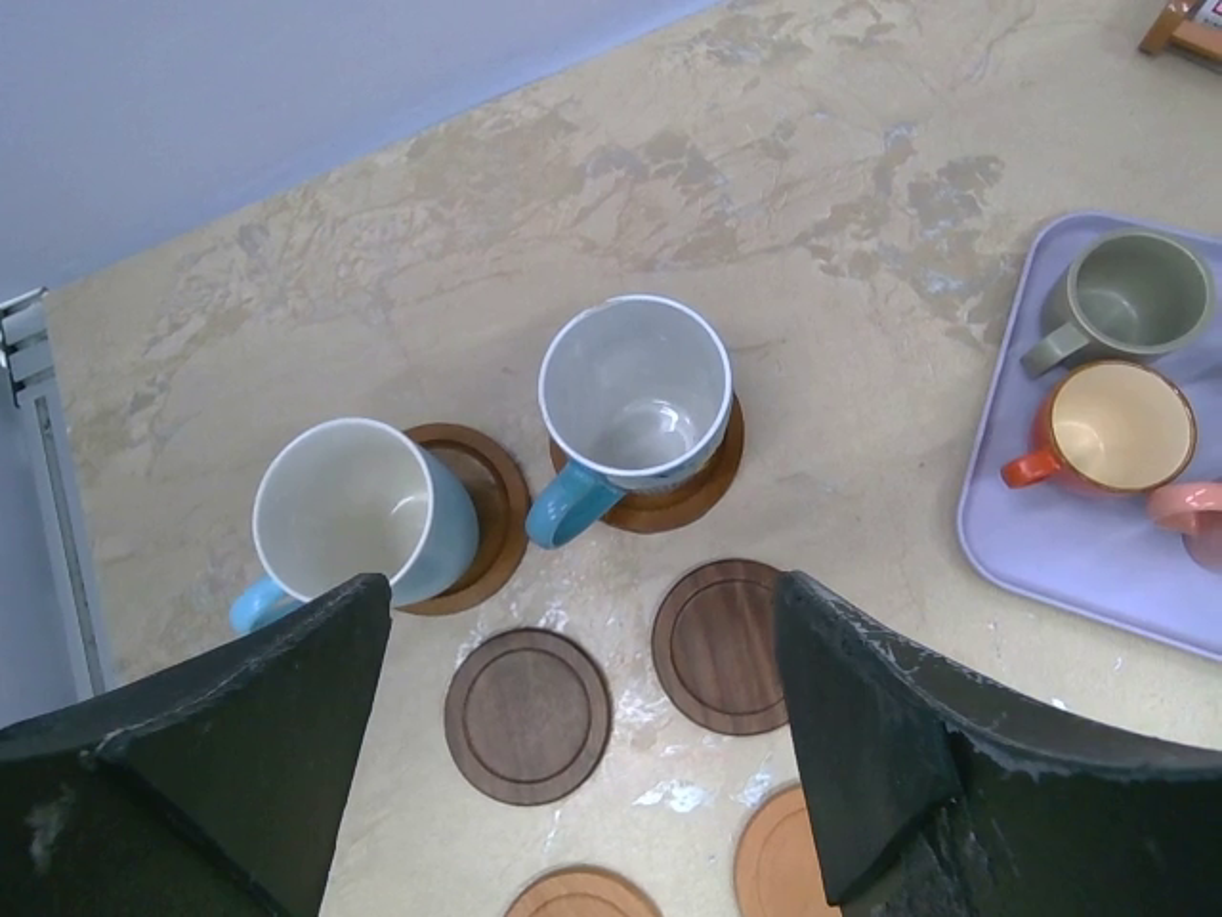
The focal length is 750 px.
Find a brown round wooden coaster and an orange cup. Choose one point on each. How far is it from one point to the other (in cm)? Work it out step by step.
Brown round wooden coaster: pixel (527, 702), depth ≈ 39.6 cm
Orange cup: pixel (1114, 430), depth ≈ 34.7 cm
Offset in the image plane ≈ 31.6 cm
Depth offset = 39.6 - 34.7 = 4.9 cm
Total distance = sqrt(offset in the image plane^2 + depth offset^2) = sqrt(31.6^2 + 4.9^2) = 32.0 cm
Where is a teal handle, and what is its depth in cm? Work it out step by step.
Location: (575, 501)
Opposite edges: (539, 543), (599, 474)
Apparent size = sqrt((599 - 539)^2 + (543 - 474)^2) = 91 px
True size ≈ 4.0 cm
Depth = focal length * true size / apparent size = 750 * 4.0 / 91 = 33.0 cm
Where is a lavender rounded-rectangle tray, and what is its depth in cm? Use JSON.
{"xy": [1083, 554], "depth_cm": 38.0}
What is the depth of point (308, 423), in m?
0.454
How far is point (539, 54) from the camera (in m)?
0.488
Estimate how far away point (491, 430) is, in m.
0.438
